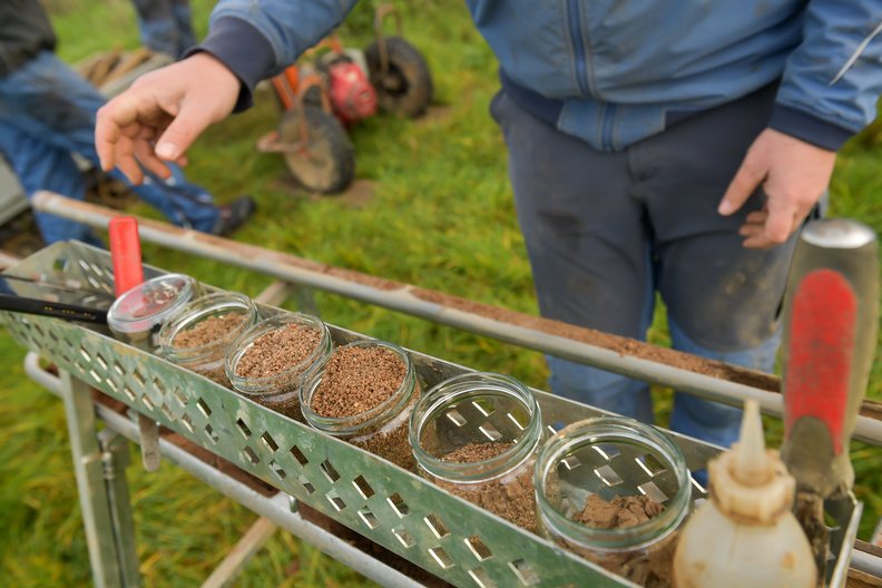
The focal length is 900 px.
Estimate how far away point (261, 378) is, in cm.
76.4
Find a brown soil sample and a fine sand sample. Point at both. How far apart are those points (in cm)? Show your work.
Brown soil sample: pixel (364, 394), depth ~ 74.0 cm
Fine sand sample: pixel (497, 489), depth ~ 67.3 cm
Gap in the image plane ~ 12.2 cm
Depth gap = 74.0 - 67.3 = 6.7 cm
Distance = sqrt(gap in the image plane**2 + depth gap**2) = sqrt(12.2**2 + 6.7**2) = 13.9 cm
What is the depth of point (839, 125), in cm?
90.8
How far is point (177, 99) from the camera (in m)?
0.937
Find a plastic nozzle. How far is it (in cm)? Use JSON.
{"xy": [751, 449], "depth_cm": 50.3}
